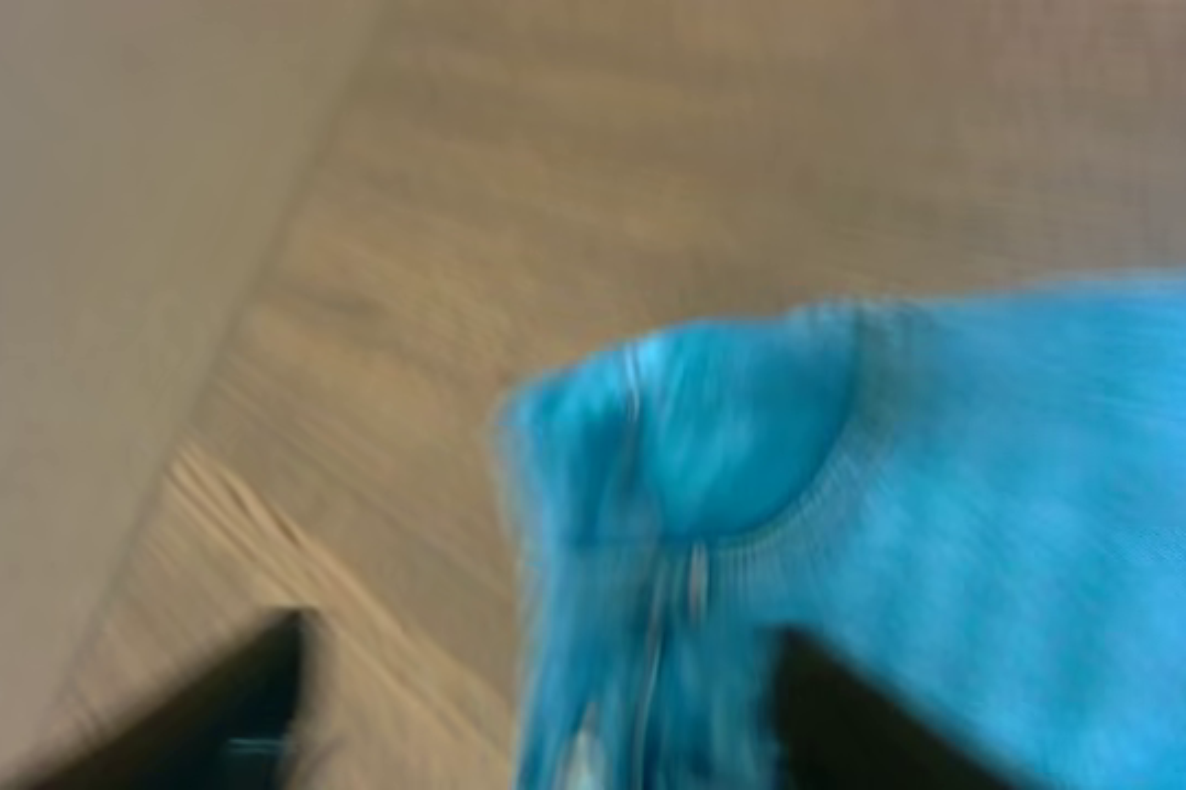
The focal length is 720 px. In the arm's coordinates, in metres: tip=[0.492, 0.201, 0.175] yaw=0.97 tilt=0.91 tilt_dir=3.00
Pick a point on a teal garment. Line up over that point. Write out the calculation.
Teal garment: pixel (930, 479)
Going straight down, the gripper lands at: (798, 644)
Error right in the picture: about 0.048 m
Error up in the picture: about 0.051 m
Picture right, in the arm's axes = (cos(yaw), sin(yaw)) = (cos(0.97), sin(0.97)) = (0.565, 0.825)
Picture up, in the arm's axes = (-sin(yaw), cos(yaw)) = (-0.825, 0.565)
Move = error right * picture right + error up * picture up = 0.048 * (0.565, 0.825) + 0.051 * (-0.825, 0.565) = (-0.015, 0.068) m
Target = tip + move = (0.492, 0.201) + (-0.015, 0.068) = (0.477, 0.269) m
Length of the move = sqrt((-0.015)^2 + 0.068^2) = 0.070 m
Lined up to begin with (within 0.02 m)? 0.070 >= 0.02, so no
